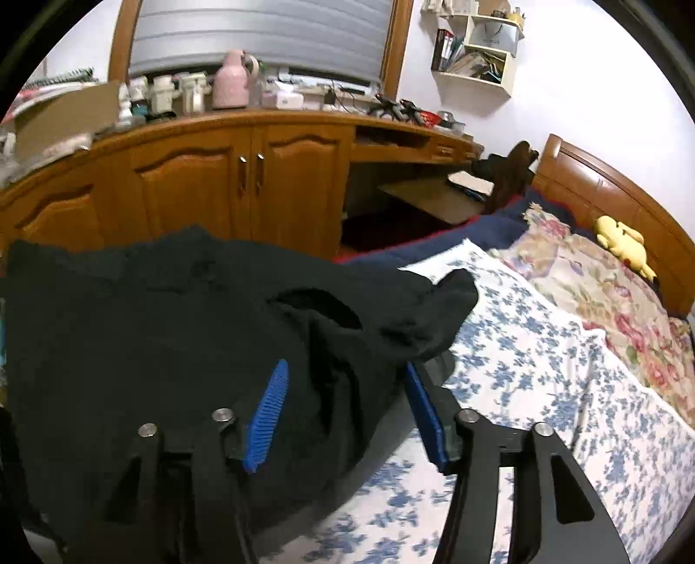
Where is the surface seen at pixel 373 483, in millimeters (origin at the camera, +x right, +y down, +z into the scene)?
(17, 119, 139)

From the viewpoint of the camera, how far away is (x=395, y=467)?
151 millimetres

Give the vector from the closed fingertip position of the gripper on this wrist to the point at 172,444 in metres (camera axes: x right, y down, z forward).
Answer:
(-0.049, 0.004, -0.075)

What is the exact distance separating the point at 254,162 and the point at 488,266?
617 mm

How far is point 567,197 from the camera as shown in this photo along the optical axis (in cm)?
96.9

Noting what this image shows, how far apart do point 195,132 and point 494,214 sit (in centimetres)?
81.2

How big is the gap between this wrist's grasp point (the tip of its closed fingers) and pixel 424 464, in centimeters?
9.9

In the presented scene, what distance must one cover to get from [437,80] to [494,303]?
1815 mm

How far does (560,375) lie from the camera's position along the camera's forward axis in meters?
0.23

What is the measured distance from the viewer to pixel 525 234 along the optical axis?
59.8 centimetres

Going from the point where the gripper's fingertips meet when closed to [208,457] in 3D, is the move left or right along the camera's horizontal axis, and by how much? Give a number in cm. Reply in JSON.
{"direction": "left", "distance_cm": 3.5}

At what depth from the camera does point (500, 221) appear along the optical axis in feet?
1.95

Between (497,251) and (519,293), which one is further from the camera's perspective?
(497,251)

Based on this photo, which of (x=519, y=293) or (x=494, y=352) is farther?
(x=519, y=293)

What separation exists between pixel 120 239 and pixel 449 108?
6.167 ft

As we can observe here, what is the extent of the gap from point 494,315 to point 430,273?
101mm

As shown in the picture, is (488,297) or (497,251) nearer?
(488,297)

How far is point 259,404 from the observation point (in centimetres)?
7.7

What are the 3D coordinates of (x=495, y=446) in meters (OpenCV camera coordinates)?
(0.039, 0.039, 0.055)

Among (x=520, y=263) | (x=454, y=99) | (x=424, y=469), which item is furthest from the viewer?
(x=454, y=99)

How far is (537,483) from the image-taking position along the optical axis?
0.04 m

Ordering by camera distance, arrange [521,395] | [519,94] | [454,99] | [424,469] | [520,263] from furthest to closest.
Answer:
1. [454,99]
2. [519,94]
3. [520,263]
4. [521,395]
5. [424,469]

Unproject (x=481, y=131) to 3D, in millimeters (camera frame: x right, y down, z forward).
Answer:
(838, -1021, 1302)

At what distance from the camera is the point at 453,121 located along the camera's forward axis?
52.51 inches

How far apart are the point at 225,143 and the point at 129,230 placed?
329mm

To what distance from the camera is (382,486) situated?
0.14 meters

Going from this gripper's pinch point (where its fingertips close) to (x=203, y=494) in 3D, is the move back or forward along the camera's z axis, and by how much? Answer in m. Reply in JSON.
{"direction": "back", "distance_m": 0.089}
